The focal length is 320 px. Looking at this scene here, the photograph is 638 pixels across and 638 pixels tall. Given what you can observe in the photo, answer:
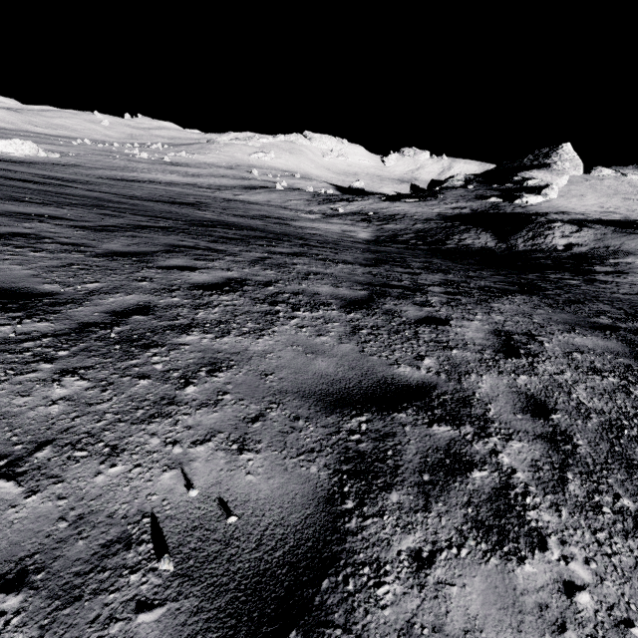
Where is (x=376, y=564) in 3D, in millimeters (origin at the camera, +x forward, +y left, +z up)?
(1444, -260, -1113)

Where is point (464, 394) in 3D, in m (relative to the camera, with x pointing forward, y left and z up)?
(2.93, -1.33, -0.69)

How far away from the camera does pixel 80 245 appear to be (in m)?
5.59

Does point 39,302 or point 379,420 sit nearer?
point 379,420

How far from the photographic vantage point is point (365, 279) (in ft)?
22.4

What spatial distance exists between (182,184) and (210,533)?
57076 mm

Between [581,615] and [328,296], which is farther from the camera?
[328,296]

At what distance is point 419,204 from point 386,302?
149ft

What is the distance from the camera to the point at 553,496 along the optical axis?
1968 millimetres

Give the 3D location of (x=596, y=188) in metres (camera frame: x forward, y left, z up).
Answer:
(53.69, -46.72, 21.89)

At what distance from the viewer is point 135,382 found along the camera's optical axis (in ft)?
7.72

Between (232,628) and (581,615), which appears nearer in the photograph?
(232,628)

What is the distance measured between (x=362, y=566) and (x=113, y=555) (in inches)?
41.6

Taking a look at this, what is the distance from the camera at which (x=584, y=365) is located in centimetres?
403

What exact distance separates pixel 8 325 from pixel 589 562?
14.5 feet

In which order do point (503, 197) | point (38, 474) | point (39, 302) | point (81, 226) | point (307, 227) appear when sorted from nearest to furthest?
point (38, 474)
point (39, 302)
point (81, 226)
point (307, 227)
point (503, 197)

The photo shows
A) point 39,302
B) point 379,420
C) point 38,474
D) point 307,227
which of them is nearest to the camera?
point 38,474

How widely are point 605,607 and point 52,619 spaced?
224 cm

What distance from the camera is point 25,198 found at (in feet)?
32.8

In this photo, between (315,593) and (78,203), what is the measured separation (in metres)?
14.2

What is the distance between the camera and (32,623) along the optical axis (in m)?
1.09

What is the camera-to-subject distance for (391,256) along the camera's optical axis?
11750mm

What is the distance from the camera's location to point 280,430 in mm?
2137
